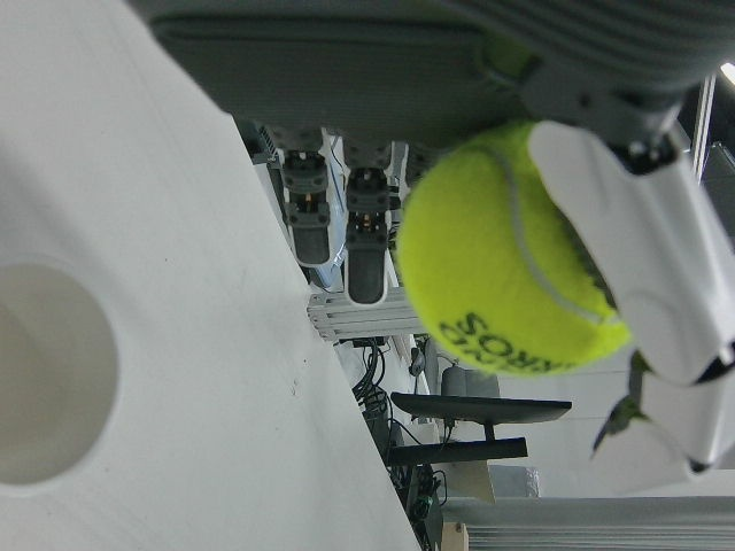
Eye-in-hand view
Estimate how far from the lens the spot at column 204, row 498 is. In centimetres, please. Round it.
Approximately 45 centimetres.

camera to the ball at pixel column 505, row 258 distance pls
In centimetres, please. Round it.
Approximately 13 centimetres.

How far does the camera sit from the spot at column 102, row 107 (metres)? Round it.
Somewhere near 0.38 metres.

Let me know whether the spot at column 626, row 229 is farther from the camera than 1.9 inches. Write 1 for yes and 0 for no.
1

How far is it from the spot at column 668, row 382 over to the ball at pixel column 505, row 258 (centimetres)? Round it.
I get 5 centimetres.

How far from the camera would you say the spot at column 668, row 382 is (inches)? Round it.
Roughly 5 inches from the viewpoint.

